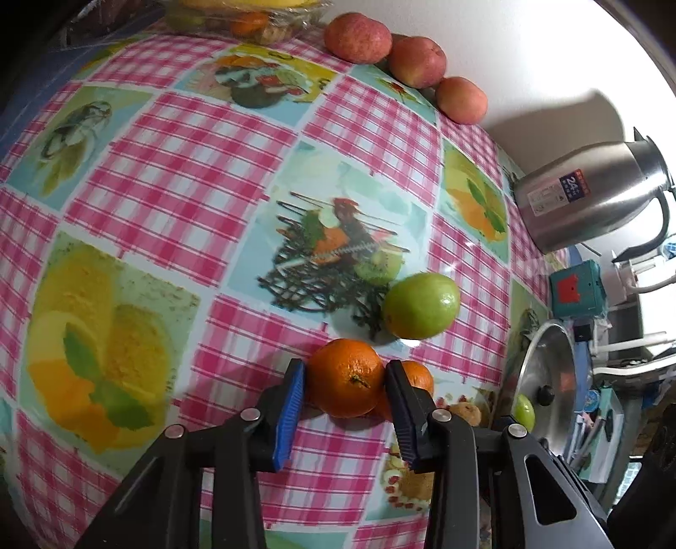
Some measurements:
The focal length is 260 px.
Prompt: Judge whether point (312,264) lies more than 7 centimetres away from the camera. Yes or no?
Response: yes

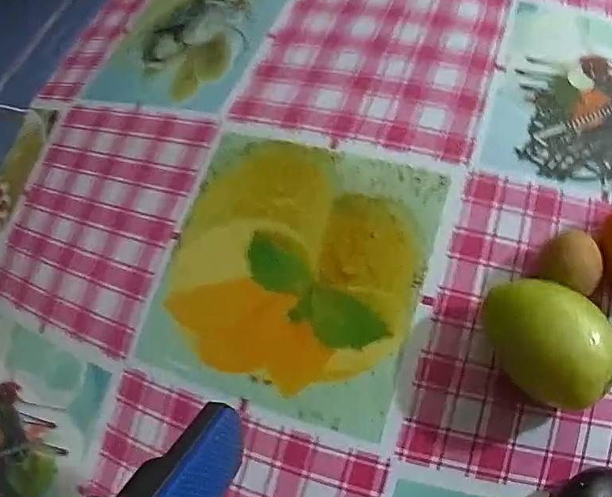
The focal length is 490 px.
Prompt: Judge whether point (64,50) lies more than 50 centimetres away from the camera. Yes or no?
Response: no

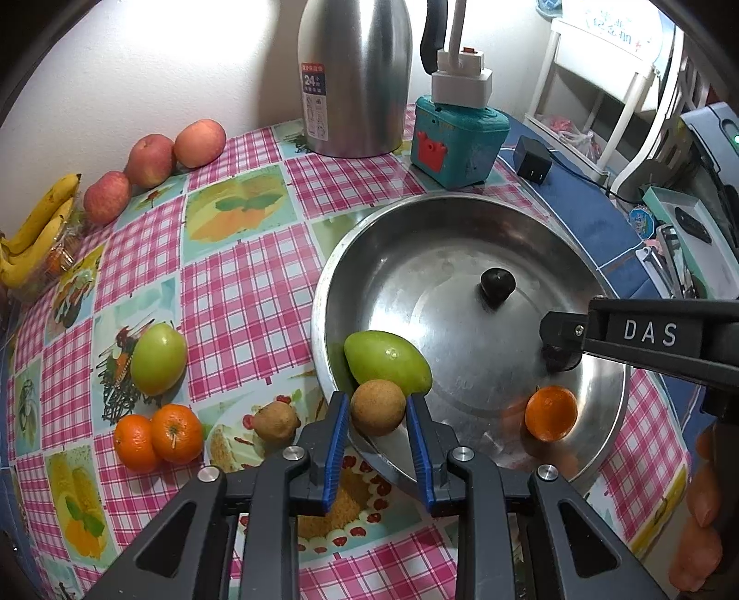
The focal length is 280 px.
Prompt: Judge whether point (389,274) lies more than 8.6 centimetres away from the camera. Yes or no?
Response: yes

